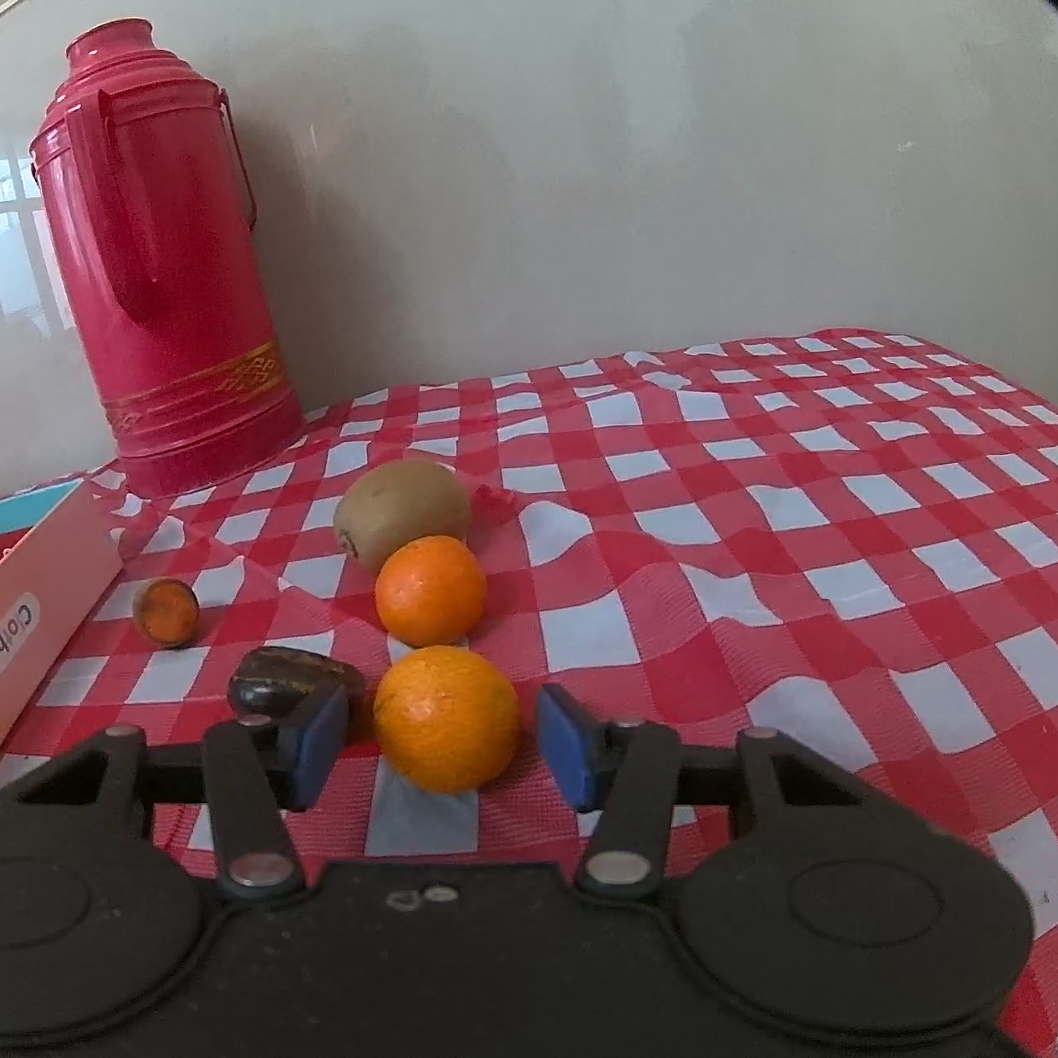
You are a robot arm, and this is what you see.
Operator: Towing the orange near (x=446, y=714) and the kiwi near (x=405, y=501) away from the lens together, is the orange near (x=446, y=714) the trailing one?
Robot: Yes
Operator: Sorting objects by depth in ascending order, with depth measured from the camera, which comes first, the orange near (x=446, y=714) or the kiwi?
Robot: The orange
